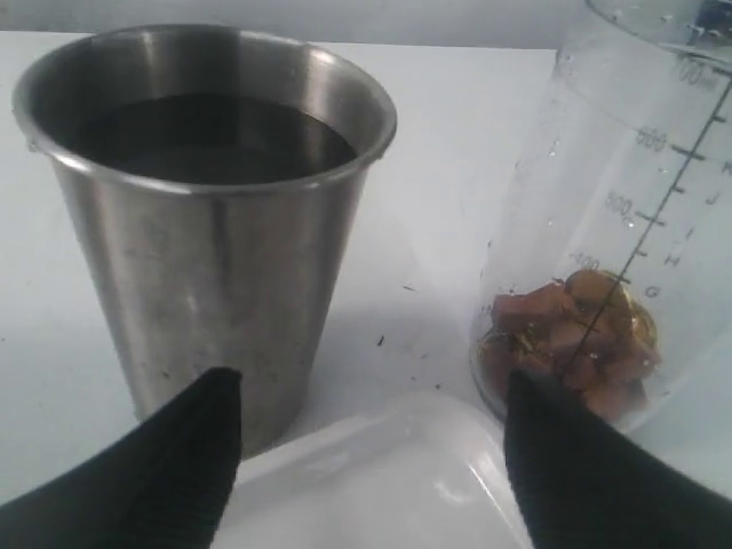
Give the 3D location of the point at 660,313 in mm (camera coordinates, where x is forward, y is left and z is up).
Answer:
(171, -89, -19)

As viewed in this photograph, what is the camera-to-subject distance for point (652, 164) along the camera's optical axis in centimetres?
14.7

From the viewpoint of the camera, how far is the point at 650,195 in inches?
5.98

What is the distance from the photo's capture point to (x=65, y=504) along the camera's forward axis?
0.068 meters

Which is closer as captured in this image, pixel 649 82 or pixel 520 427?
pixel 520 427

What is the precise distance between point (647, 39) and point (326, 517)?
0.165m

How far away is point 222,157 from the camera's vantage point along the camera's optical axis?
0.590ft

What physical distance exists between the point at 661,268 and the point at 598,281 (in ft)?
0.058

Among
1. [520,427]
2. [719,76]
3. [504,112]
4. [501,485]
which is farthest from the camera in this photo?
[504,112]

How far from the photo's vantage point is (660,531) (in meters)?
0.063

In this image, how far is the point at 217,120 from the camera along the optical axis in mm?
176

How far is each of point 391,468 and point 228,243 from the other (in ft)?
0.384

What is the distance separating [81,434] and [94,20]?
1.395 ft

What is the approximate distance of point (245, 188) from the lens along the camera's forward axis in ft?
0.369

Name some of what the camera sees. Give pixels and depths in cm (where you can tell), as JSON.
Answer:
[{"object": "clear measuring cup", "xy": [623, 217]}, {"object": "steel tumbler", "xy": [211, 230], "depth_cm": 11.9}, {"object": "white tray", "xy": [378, 485], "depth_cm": 19.4}]

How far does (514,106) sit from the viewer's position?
479 millimetres

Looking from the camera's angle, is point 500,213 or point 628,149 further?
point 500,213

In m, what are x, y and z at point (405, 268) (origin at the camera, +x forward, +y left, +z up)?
(0.288, -0.021, -0.009)
